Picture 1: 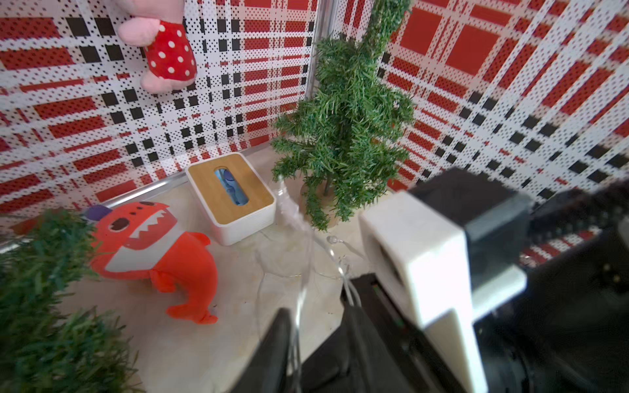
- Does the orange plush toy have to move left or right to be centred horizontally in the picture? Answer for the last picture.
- right
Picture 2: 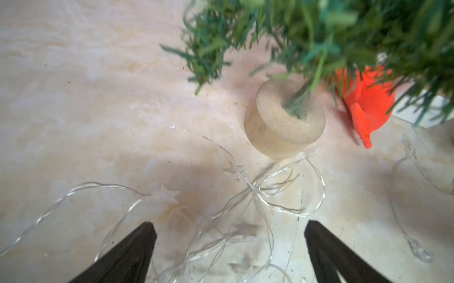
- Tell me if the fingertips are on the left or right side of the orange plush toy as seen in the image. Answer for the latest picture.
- left
